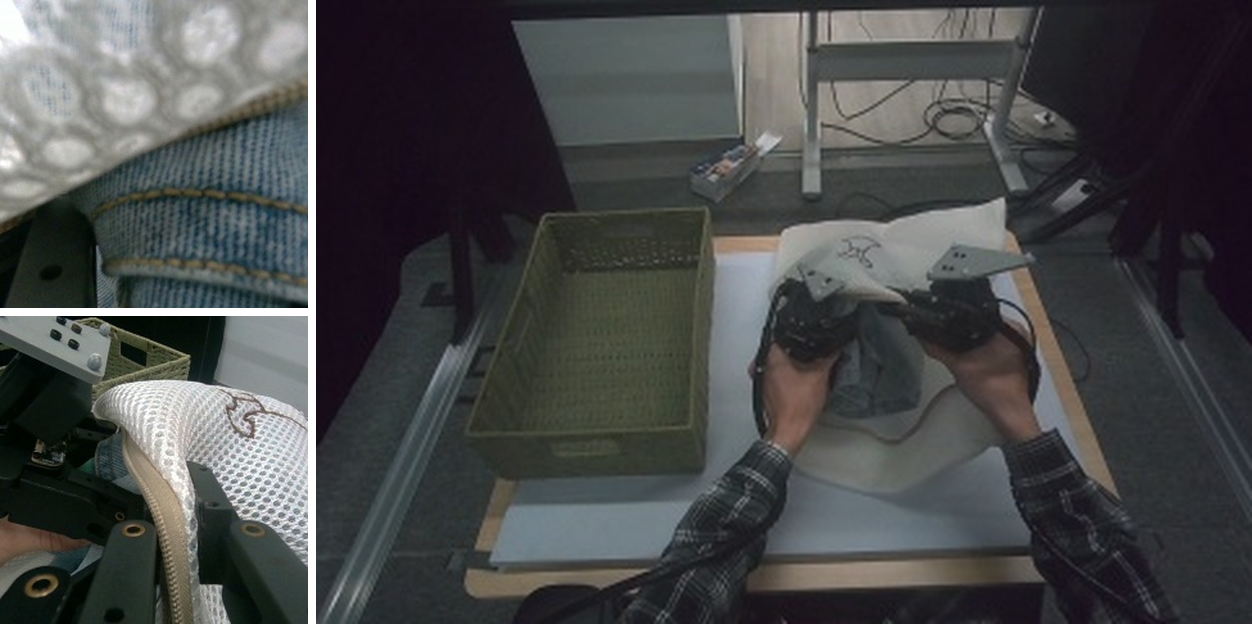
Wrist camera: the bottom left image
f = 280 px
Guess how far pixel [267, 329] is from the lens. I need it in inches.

57.4 in

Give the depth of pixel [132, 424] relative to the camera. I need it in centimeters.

10.8 cm

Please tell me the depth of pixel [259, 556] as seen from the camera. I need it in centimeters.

6.2 cm

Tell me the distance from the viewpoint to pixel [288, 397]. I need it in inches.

61.1 in

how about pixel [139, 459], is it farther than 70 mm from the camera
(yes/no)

Yes

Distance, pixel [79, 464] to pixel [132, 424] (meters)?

0.066 m

